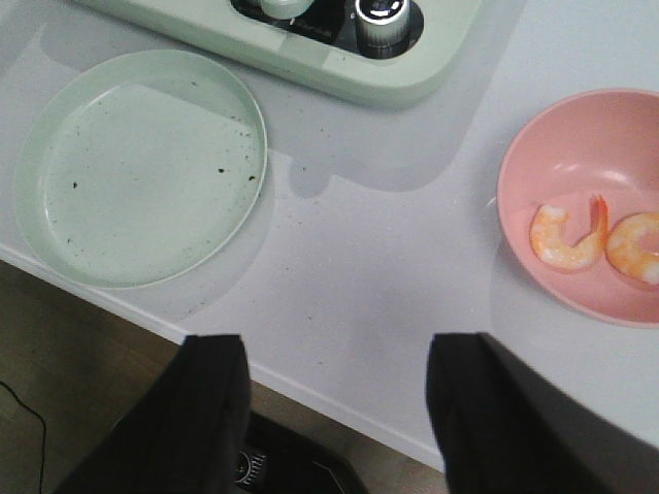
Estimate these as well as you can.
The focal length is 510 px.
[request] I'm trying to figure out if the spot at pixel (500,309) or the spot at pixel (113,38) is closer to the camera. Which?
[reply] The spot at pixel (500,309) sits closer.
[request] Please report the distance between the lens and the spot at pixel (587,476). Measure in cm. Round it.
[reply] Depth: 7 centimeters.
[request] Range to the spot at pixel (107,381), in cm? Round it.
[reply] It's roughly 120 centimeters from the lens.
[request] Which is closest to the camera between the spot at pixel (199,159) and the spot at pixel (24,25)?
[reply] I'd say the spot at pixel (199,159).
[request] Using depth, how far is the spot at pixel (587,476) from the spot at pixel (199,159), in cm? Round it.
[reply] About 35 centimeters, straight-line.
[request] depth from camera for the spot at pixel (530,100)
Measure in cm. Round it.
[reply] Estimated at 36 centimeters.
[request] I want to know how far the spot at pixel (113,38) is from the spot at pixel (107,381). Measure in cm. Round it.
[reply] Roughly 97 centimeters.
